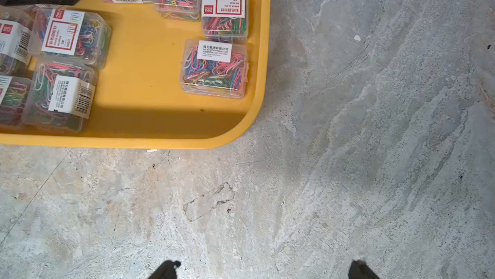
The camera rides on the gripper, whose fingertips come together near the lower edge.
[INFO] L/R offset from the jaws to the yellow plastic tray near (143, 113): 13.4 centimetres to the left.
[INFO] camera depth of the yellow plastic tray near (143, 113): 26.2 centimetres.
